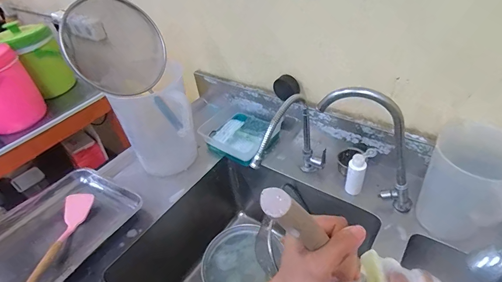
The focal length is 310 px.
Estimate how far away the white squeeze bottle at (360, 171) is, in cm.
72.6
